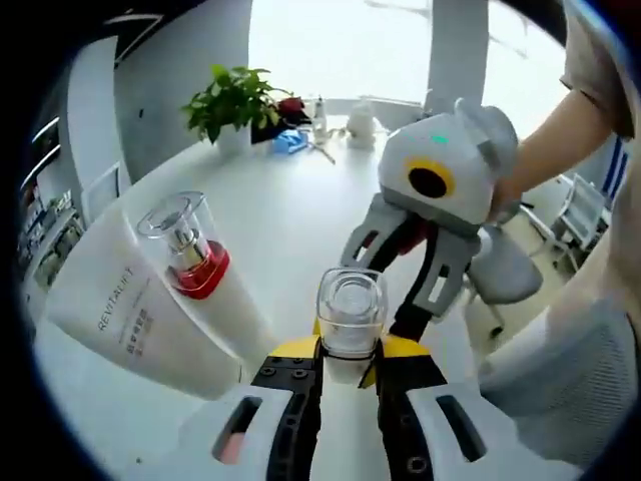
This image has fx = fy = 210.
Which is at less depth: the point at (x=398, y=71) or the point at (x=483, y=229)?
A: the point at (x=483, y=229)
B: the point at (x=398, y=71)
A
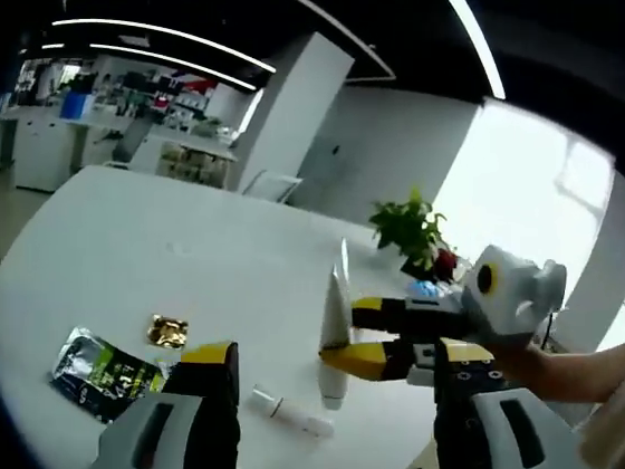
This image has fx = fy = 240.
Which is at less depth: the point at (x=411, y=405) or the point at (x=228, y=160)?
A: the point at (x=228, y=160)
B: the point at (x=411, y=405)
B
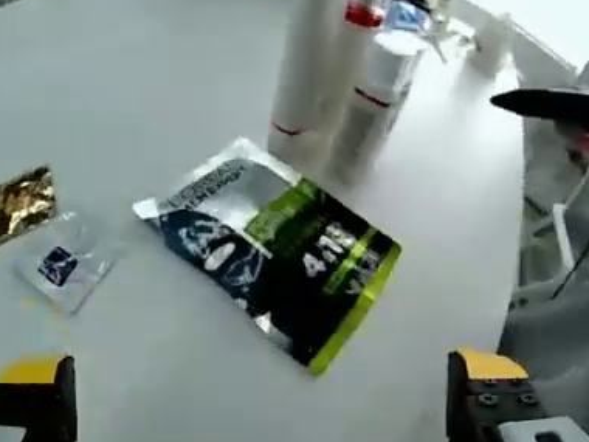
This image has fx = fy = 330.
Which is at less depth: the point at (x=17, y=100) or the point at (x=65, y=273)?
A: the point at (x=65, y=273)
B: the point at (x=17, y=100)
A
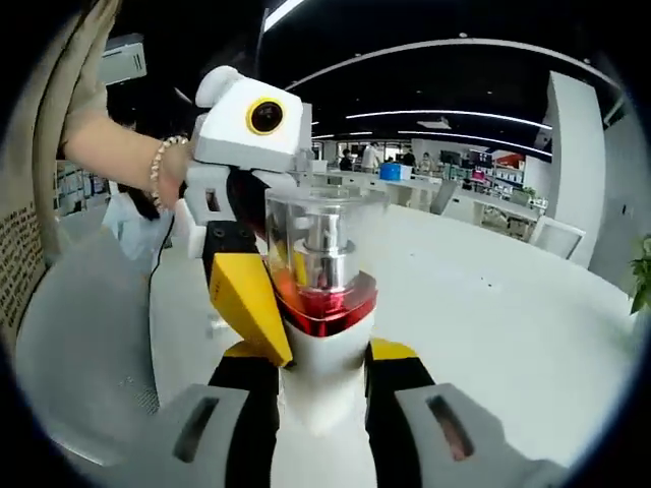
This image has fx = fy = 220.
Which is at less depth: the point at (x=200, y=377) or the point at (x=431, y=258)?
A: the point at (x=200, y=377)
B: the point at (x=431, y=258)
A
